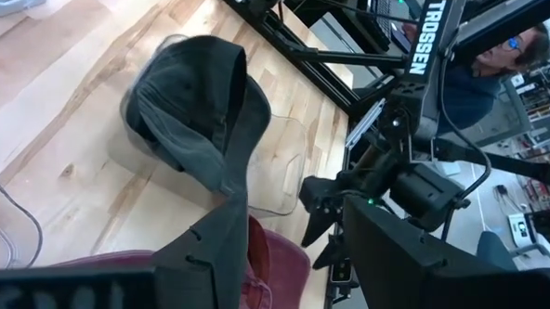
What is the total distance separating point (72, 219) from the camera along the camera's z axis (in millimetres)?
343

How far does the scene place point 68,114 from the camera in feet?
1.249

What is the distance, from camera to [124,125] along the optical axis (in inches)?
16.70

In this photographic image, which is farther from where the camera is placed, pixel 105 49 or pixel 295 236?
pixel 295 236

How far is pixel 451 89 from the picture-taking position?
1.149m

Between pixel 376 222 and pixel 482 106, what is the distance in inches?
51.95

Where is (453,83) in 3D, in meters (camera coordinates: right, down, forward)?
(0.675, -0.270, 1.131)

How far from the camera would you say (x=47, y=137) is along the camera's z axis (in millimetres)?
357

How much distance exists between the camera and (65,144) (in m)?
0.367

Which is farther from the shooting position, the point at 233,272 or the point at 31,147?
the point at 31,147

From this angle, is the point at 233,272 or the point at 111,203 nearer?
the point at 233,272

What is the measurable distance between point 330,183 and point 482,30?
0.416 m

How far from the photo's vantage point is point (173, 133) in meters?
0.354

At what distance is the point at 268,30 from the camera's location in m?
0.701

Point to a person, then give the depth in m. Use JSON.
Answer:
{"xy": [492, 63], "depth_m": 1.035}

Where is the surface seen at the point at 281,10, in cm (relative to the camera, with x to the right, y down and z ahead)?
(1.4, -33.7, 70.1)

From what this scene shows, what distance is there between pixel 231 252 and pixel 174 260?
1.9cm

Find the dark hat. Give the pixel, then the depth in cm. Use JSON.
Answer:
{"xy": [196, 106], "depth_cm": 39.8}

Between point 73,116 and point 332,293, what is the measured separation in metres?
0.498
